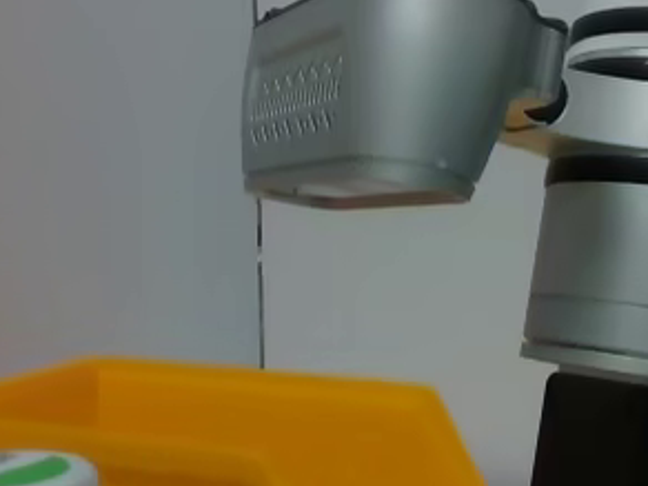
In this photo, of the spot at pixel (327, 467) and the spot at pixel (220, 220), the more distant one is the spot at pixel (220, 220).
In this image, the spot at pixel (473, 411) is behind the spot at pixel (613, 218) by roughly 22.0 inches.
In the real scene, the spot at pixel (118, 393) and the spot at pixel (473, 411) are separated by 12.4 inches, point to point.
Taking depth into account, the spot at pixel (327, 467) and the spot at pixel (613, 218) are 11.6 inches apart.
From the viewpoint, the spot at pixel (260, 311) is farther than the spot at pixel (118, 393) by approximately 11.7 inches.
